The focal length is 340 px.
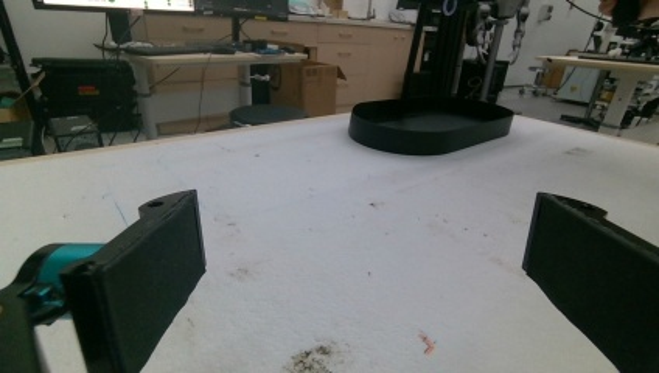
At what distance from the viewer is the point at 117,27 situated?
1467 mm

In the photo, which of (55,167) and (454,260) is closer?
(454,260)

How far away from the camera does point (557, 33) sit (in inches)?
142.79

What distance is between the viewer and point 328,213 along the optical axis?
0.865ft

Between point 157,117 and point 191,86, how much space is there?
0.778 ft

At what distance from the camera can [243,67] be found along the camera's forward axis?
180.3cm

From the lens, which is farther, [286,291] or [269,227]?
[269,227]

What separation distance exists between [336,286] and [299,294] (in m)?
0.021

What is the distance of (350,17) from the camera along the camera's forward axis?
2722 mm

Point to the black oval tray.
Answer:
(434,126)

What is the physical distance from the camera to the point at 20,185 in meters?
0.273

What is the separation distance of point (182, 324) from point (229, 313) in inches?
0.83

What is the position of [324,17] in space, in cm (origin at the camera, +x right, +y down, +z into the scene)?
(-2.8, -120.4, 240.5)

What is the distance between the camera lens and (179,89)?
172.4 centimetres

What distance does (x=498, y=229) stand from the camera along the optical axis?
0.258 meters

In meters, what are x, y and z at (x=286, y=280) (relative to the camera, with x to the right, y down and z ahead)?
(-0.023, 0.053, 0.188)

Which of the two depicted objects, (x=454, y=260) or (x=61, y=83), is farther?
(x=61, y=83)

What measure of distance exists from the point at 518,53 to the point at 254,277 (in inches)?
179.45
